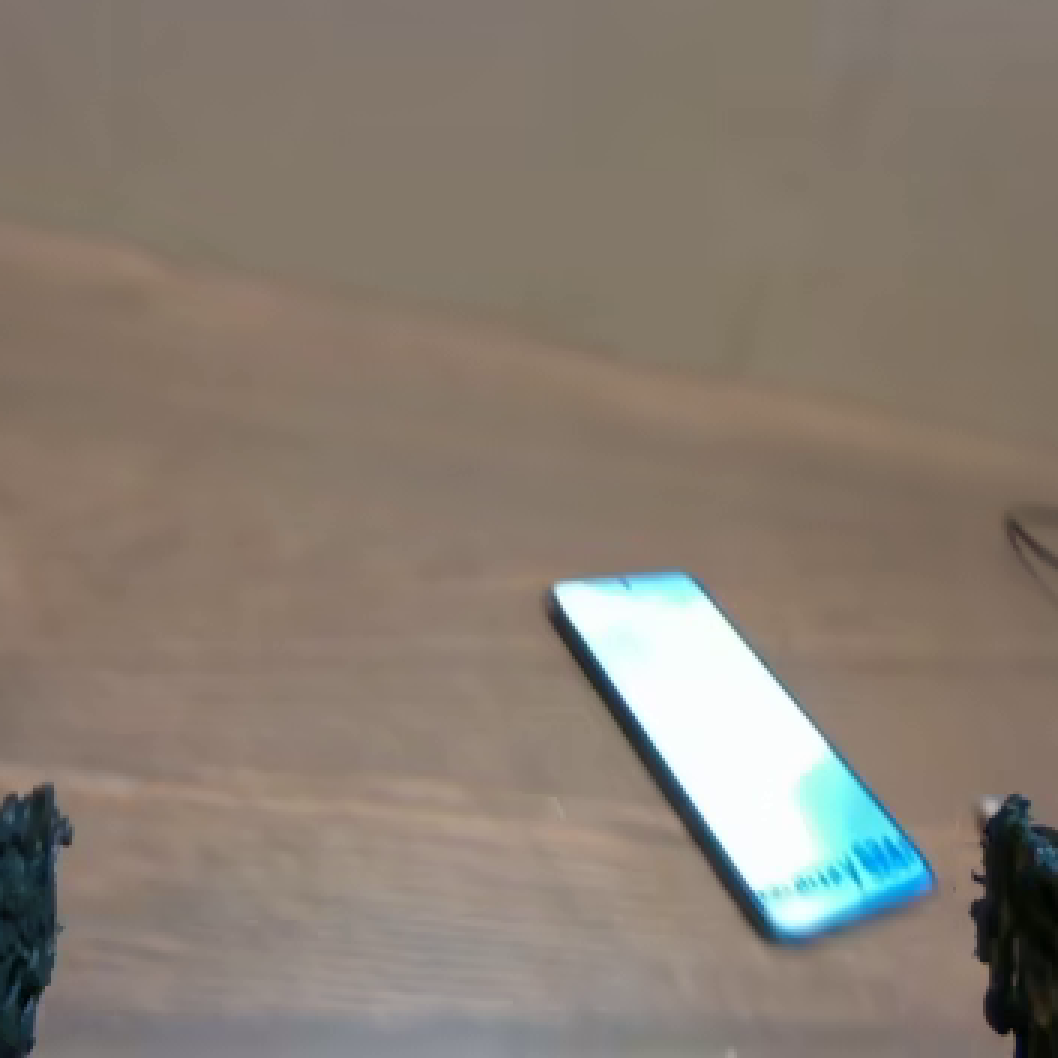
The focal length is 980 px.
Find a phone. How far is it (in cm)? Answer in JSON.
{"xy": [819, 864], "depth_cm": 31.5}
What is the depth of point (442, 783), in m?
0.308
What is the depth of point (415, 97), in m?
0.542
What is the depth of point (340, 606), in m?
0.361
